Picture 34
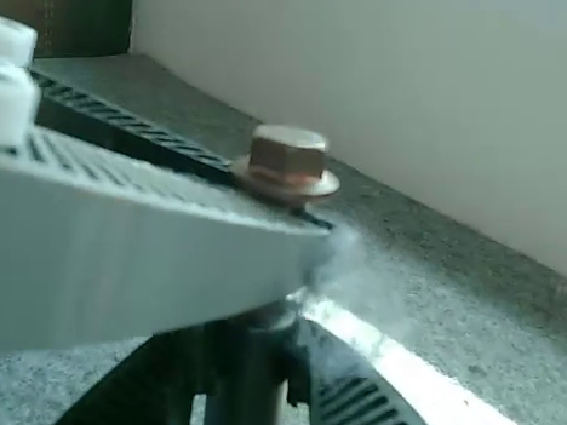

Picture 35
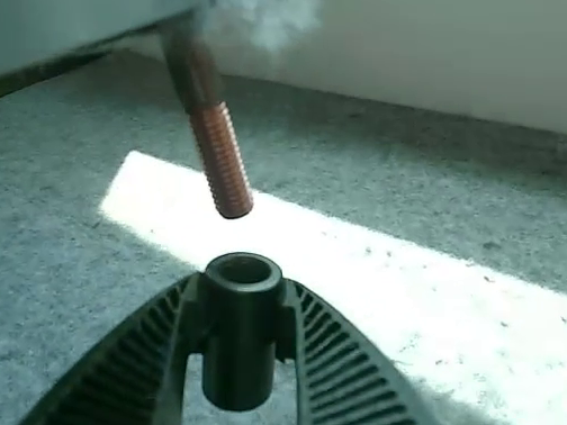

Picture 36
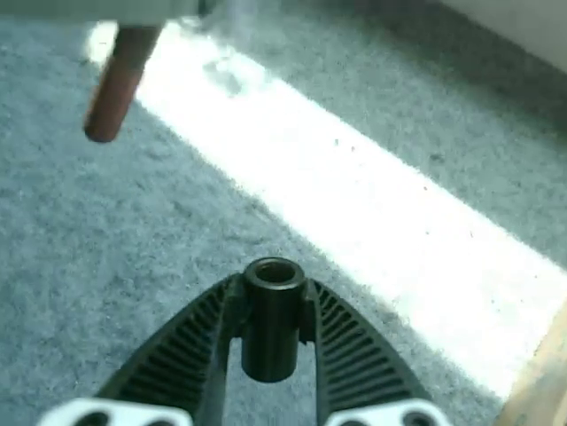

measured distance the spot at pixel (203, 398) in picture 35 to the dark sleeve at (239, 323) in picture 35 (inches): 6
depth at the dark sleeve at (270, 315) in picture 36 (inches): 4
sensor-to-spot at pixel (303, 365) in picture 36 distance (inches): 8
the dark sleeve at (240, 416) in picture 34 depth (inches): 4
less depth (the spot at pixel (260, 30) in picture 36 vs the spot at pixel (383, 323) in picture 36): spot at pixel (383, 323) in picture 36
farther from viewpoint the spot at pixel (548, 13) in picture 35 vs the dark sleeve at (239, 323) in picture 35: spot at pixel (548, 13) in picture 35
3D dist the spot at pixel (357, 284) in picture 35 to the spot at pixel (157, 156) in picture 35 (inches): 10
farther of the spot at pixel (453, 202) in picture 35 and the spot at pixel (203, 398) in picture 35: spot at pixel (453, 202) in picture 35
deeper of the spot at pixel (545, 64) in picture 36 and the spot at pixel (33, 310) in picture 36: spot at pixel (545, 64) in picture 36
